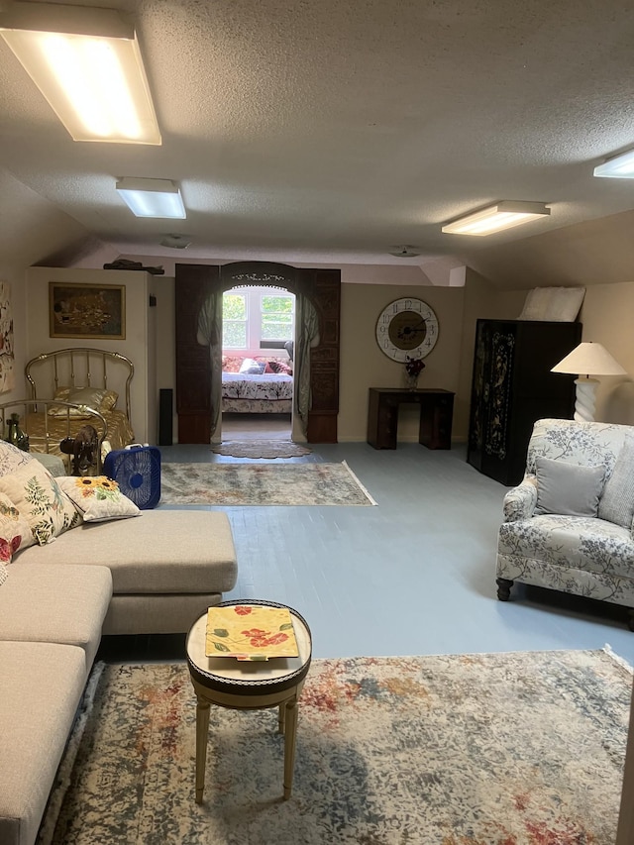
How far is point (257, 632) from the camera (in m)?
2.160
